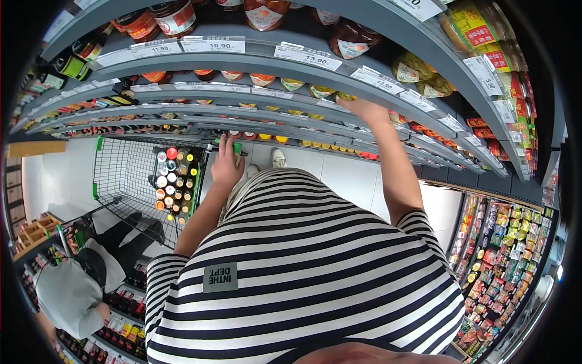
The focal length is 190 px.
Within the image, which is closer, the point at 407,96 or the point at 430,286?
the point at 430,286

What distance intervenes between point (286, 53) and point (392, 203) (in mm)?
381

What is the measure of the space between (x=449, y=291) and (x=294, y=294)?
21.2 cm

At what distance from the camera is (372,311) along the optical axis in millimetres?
147

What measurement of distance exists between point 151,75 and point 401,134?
77.0 cm

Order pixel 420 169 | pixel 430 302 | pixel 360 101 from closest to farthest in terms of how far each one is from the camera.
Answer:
pixel 430 302 → pixel 360 101 → pixel 420 169

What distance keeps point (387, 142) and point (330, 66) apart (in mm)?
196

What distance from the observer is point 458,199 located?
1.957 m

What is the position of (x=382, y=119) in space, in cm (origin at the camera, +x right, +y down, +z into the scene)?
(19.7, -13.7, 33.7)

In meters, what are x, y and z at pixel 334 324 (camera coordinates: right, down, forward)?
(0.046, 0.137, 0.141)

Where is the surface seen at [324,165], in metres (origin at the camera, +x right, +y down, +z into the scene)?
(0.310, -0.165, 1.540)

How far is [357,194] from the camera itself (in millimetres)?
1596

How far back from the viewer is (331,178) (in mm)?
1591

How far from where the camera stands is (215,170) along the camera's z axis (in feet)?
1.703

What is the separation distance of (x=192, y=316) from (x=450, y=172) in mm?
1564

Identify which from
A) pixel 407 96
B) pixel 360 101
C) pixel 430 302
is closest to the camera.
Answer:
pixel 430 302

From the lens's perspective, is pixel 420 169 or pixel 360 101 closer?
pixel 360 101

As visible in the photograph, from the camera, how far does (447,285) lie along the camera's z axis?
153mm

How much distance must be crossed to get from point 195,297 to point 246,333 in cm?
7.6

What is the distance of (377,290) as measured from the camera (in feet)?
0.538

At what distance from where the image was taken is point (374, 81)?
0.260m

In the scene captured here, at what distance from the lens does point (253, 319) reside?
0.148 m

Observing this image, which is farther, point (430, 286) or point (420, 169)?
point (420, 169)
